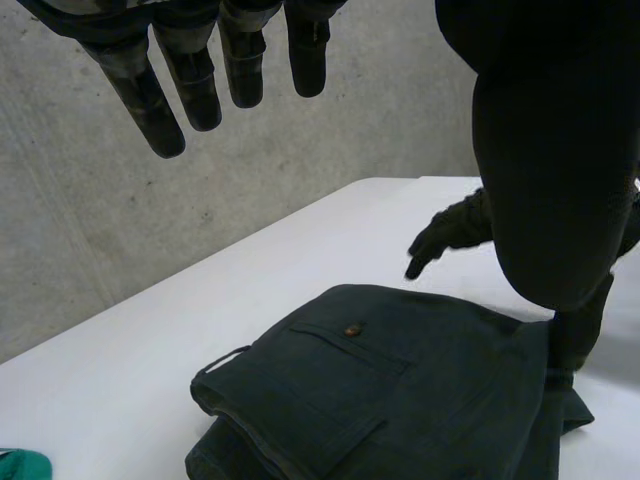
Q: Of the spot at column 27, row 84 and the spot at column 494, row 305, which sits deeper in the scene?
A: spot at column 27, row 84
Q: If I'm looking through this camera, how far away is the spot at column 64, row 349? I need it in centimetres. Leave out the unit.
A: 55.5
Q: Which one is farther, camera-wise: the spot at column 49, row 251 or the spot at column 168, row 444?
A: spot at column 49, row 251
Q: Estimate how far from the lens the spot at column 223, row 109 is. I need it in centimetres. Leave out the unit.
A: 74.0
